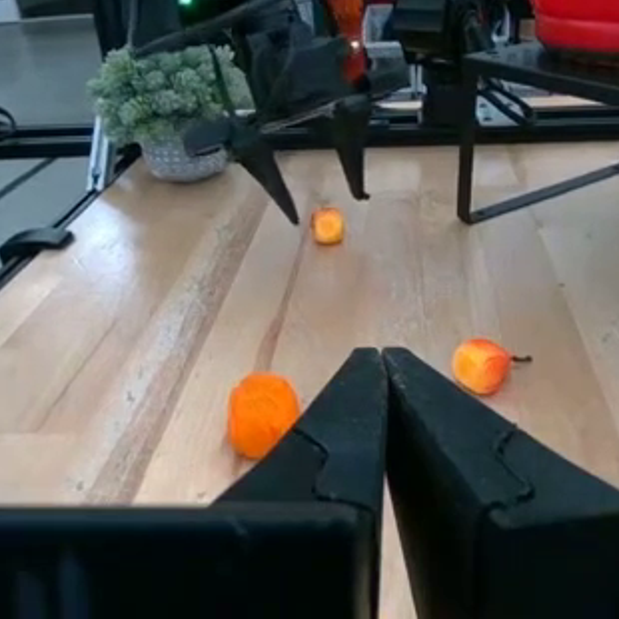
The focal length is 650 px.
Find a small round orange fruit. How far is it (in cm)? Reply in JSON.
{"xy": [264, 400], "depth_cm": 32.0}
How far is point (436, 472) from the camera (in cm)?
7.1
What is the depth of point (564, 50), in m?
0.44
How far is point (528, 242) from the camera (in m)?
0.51
